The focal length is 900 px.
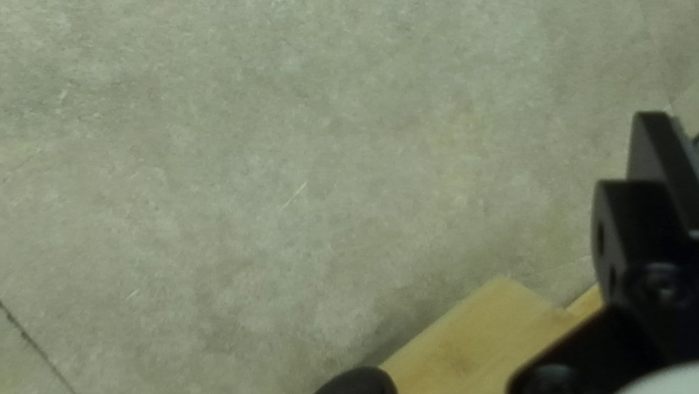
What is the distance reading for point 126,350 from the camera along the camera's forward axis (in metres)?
0.371

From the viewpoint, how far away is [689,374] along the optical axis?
0.262ft

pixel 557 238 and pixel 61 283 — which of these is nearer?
pixel 61 283

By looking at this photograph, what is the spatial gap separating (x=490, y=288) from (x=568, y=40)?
154 millimetres

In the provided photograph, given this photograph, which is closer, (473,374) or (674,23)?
(473,374)

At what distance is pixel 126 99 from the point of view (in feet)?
1.123

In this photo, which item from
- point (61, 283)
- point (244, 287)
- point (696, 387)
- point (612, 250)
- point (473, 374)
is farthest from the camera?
point (244, 287)

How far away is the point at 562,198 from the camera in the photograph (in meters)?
0.447

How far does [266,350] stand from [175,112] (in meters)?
0.113

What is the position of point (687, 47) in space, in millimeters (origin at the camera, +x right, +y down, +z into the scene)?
(177, -78, 455)

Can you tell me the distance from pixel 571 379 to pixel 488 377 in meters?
0.188

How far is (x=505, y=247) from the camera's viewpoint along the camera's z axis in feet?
1.442

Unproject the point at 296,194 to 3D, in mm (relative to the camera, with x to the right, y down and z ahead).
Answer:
(-21, -1, 383)

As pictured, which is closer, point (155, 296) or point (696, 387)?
point (696, 387)

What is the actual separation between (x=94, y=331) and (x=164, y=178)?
6.5 centimetres

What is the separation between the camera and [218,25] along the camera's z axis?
1.144 feet

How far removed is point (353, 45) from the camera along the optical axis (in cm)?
37.5

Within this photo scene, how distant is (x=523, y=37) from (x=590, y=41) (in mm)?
41

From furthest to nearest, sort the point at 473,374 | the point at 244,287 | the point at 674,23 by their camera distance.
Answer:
the point at 674,23 > the point at 244,287 > the point at 473,374

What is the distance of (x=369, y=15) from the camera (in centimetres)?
37.3

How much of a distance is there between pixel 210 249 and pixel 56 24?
4.17 inches

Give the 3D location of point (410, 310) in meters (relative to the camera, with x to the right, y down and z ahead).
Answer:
(0.029, 0.053, 0.425)

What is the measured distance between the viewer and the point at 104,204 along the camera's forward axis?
350mm
